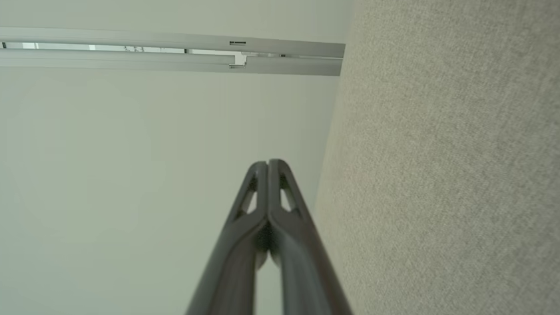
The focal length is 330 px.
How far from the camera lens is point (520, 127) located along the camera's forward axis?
0.146 meters

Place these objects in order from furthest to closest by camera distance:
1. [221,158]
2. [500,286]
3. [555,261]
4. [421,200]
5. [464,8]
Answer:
[221,158] → [421,200] → [464,8] → [500,286] → [555,261]

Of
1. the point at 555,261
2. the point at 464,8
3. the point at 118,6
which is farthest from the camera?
the point at 118,6

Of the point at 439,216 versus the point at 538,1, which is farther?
the point at 439,216

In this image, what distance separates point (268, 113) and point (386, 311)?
0.512m

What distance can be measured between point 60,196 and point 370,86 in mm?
736

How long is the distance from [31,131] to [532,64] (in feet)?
2.617

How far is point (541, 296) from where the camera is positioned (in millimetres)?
138

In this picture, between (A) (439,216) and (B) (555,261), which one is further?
(A) (439,216)

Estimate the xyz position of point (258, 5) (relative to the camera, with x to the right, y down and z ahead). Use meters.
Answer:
(-0.042, -0.288, 0.607)

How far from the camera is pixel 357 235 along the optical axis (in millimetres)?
311

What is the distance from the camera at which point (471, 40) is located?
175mm

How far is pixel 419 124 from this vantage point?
0.219 metres

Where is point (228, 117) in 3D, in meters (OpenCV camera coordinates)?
(-0.113, -0.087, 0.699)

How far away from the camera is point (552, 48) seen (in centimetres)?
13.2

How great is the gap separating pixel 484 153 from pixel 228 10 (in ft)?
1.814

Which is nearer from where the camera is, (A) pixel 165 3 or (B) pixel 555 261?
(B) pixel 555 261

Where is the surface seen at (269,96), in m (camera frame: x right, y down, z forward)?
(-0.023, -0.129, 0.691)

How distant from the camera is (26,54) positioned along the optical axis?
0.569 metres

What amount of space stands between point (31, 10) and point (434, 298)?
732mm

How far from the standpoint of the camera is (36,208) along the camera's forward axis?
721 millimetres

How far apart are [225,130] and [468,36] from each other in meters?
0.582

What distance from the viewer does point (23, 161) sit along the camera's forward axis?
66.6 centimetres
